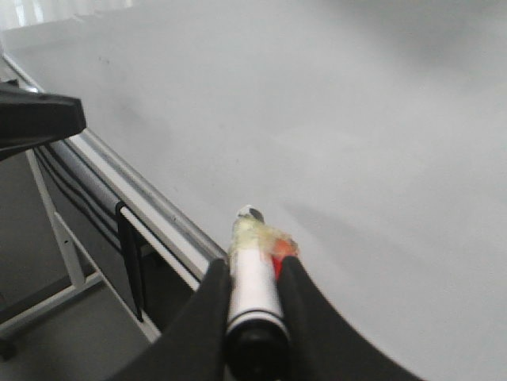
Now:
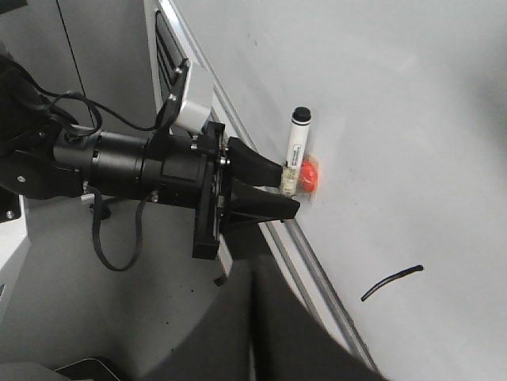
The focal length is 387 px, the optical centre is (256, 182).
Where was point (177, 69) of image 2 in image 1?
moved
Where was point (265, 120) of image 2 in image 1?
[140, 138]
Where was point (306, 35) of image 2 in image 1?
[143, 23]
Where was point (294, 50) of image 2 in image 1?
[139, 46]
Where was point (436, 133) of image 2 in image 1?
[268, 35]
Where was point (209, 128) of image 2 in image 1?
moved
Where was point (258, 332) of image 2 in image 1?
on the gripper
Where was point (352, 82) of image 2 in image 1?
[192, 40]
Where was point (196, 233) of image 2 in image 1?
moved
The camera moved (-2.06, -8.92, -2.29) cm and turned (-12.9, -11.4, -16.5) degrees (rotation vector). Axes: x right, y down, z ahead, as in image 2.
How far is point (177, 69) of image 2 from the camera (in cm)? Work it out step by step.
In image 1: it moved, so can't triangulate
Depth by eye ~ 29.5 cm
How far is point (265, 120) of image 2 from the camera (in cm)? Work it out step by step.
In image 1: (140, 138)
Lens distortion: small
Corrected for the turn = (140, 138) rotated by (12.9, 11.4, 16.5) degrees = (245, 28)
Shift in y = 28 - 120 = -92 px
Pixels from centre = 28 - 182 = -154 px
Depth = (focal length * move down - pixels from centre * move ahead) / shift = (387 * (-8.92) - (-154) * (-2.29)) / (-92) = (-3452.04 - 352.66) / (-92) = -3804.7 / (-92) = 41.4 cm
